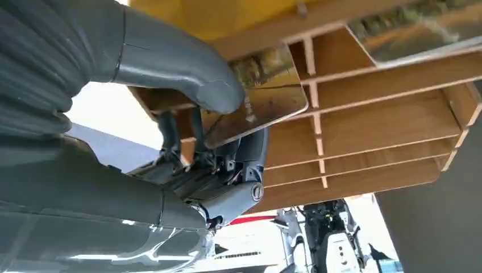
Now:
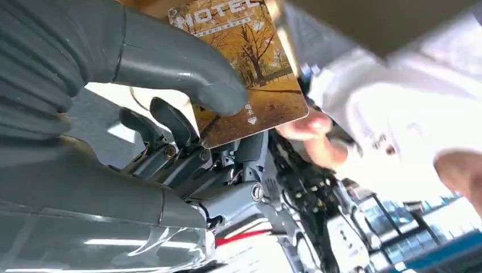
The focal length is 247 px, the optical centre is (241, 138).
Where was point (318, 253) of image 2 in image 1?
[312, 259]
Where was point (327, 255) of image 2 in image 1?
[320, 264]
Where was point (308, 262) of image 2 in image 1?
[301, 265]
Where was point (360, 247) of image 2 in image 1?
[353, 266]
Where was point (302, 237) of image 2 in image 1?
[302, 242]
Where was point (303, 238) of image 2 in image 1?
[302, 242]
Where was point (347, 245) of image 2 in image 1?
[342, 262]
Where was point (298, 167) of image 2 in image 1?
hidden
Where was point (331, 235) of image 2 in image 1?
[328, 248]
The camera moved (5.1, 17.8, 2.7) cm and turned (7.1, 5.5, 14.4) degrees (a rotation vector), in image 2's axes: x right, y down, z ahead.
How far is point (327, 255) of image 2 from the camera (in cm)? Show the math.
In image 1: (320, 264)
Lens distortion: small
Without the rotation = (320, 264) rotated by (-7.1, -5.5, -14.4) degrees = (333, 278)
Parallax in y = 278 - 255 = 23 px
Pixels from centre = 278 - 138 = 140 px
Depth = (focal length * move down - pixels from centre * move ahead) / parallax = (247 * 17.8 - 140 * 2.7) / 23 = (4396.6 - 378) / 23 = 4018.6 / 23 = 174.7 cm
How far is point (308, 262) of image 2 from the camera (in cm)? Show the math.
In image 1: (301, 265)
Lens distortion: small
Without the rotation = (301, 265) rotated by (-7.1, -5.5, -14.4) degrees = (315, 285)
Parallax in y = 285 - 262 = 23 px
Pixels from centre = 285 - 138 = 147 px
Depth = (focal length * move down - pixels from centre * move ahead) / parallax = (247 * 17.8 - 147 * 2.7) / 23 = (4396.6 - 396.9) / 23 = 3999.7 / 23 = 173.9 cm
